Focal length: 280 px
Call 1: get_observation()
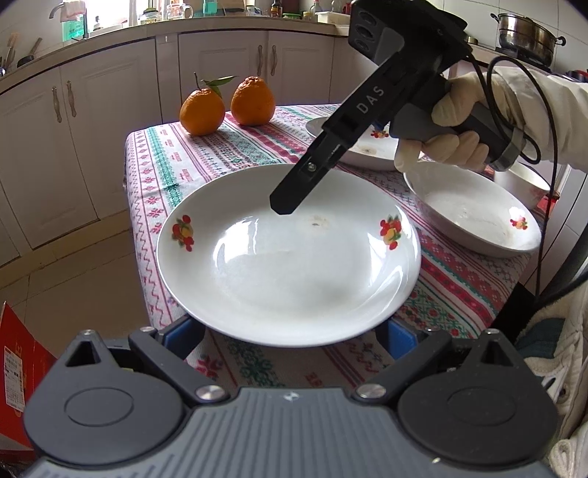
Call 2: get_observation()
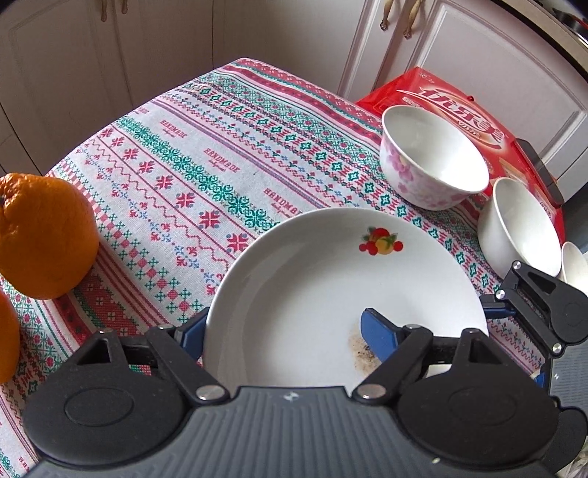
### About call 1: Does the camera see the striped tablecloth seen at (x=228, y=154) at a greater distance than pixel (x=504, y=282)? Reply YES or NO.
YES

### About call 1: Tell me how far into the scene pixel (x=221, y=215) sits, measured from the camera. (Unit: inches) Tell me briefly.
The camera is 8.3 inches from pixel (x=221, y=215).

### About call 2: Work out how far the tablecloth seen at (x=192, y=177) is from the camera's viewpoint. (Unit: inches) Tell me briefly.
Close to 8.4 inches.

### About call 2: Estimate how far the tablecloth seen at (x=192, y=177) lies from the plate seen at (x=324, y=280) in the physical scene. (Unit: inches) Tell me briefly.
roughly 5.4 inches

